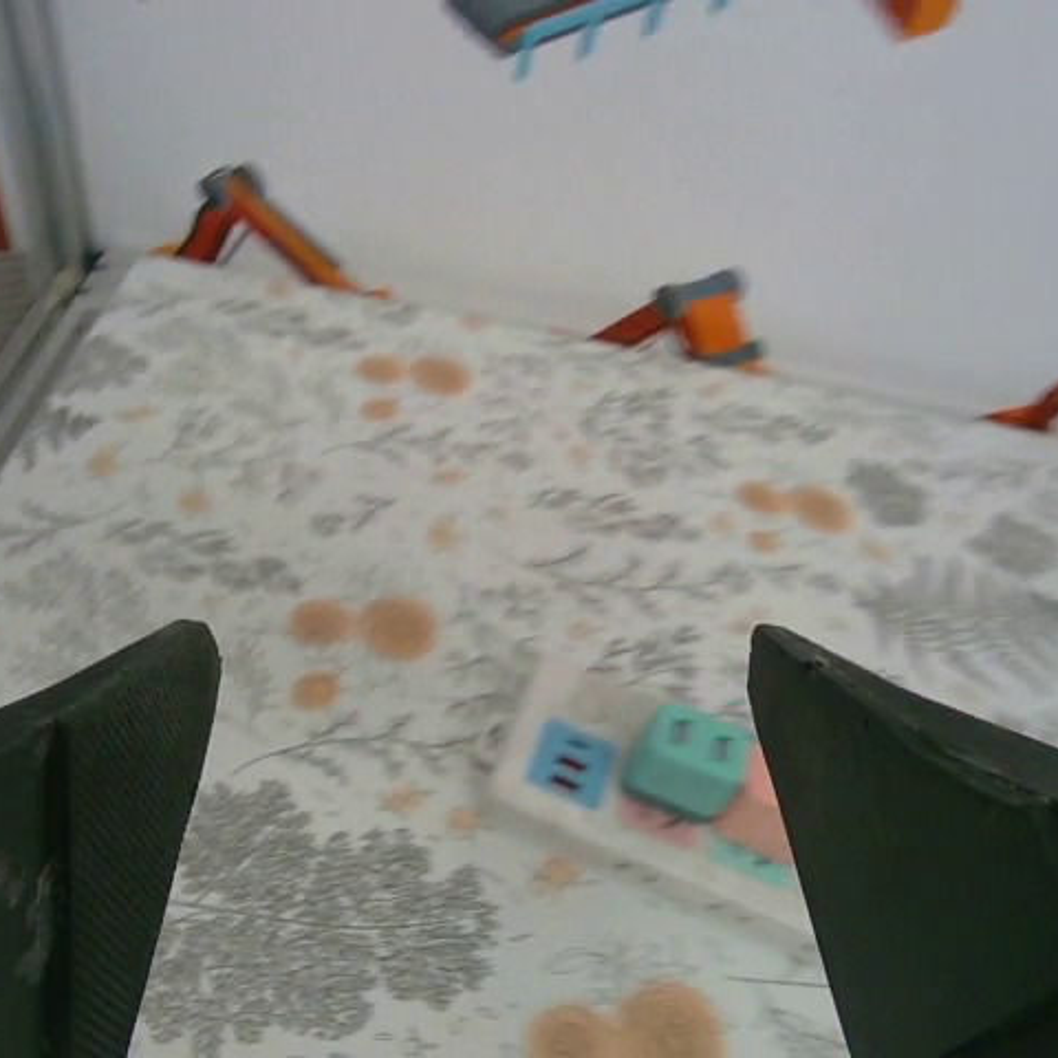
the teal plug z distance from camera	344 mm.
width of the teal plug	44 mm.
